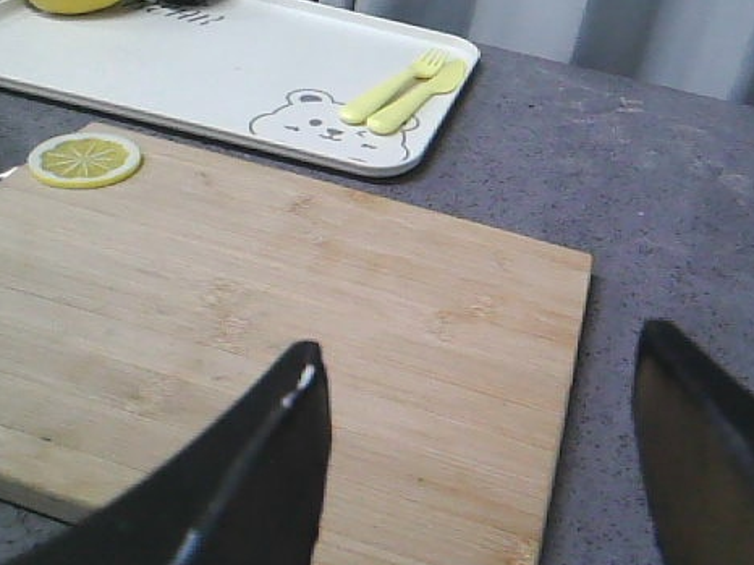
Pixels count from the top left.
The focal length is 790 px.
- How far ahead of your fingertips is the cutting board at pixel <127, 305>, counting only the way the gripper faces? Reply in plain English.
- Around 22.9 cm forward.
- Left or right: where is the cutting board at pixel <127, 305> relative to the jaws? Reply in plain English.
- Should be left.
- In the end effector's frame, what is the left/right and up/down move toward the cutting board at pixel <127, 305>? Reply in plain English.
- It's 16.6 cm left and 11.8 cm down in the gripper's frame.
